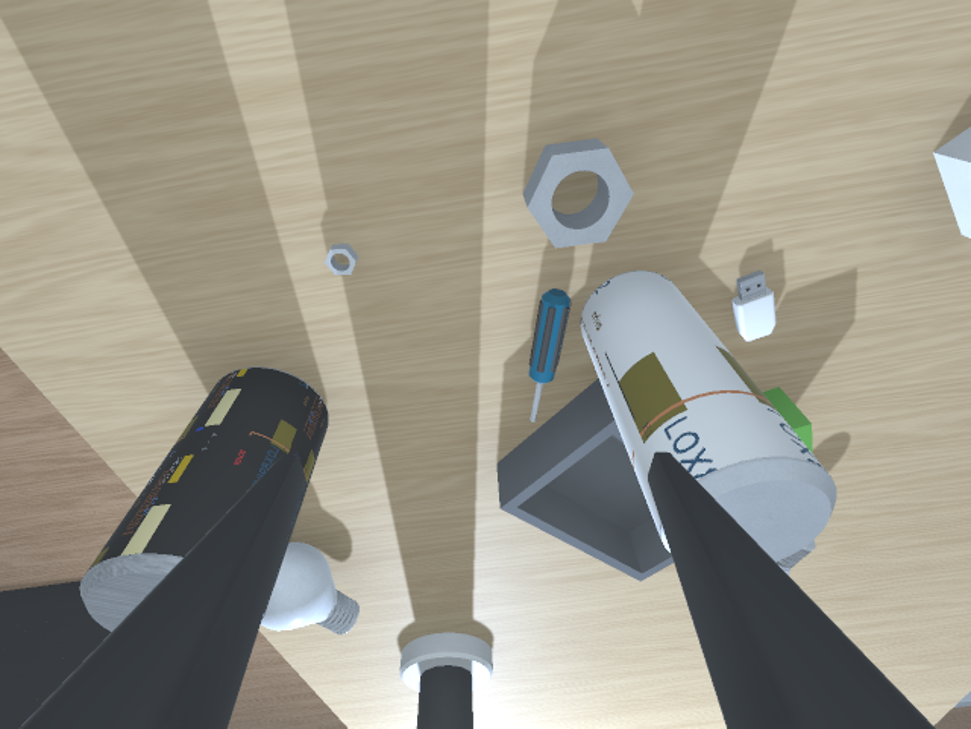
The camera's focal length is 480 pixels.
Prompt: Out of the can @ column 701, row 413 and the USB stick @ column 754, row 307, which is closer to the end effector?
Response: can

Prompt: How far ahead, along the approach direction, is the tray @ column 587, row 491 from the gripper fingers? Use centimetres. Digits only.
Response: 14.3

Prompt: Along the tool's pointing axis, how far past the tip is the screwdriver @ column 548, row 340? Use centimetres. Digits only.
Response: 13.1

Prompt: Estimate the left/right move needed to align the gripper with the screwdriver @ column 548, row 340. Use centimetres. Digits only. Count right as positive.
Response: +3.6

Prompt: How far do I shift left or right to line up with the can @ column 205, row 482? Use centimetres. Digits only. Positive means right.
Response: -11.2

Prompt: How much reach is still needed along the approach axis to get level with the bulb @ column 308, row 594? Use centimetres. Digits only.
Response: 9.8

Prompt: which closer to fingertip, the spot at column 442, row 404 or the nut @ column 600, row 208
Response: nut @ column 600, row 208

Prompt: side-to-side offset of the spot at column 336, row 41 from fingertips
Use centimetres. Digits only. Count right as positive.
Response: -5.3

